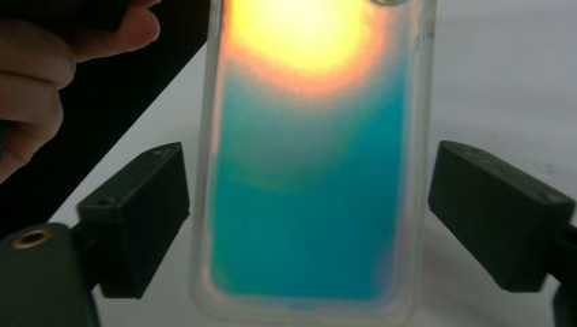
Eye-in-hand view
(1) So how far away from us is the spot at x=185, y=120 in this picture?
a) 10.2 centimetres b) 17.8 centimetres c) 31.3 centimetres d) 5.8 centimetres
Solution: c) 31.3 centimetres
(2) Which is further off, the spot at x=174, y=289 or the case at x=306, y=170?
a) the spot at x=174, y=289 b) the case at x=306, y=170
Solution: a) the spot at x=174, y=289
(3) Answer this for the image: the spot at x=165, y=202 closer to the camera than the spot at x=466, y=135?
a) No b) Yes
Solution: b) Yes
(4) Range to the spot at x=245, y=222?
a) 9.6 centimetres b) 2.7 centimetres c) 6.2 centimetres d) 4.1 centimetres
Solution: a) 9.6 centimetres
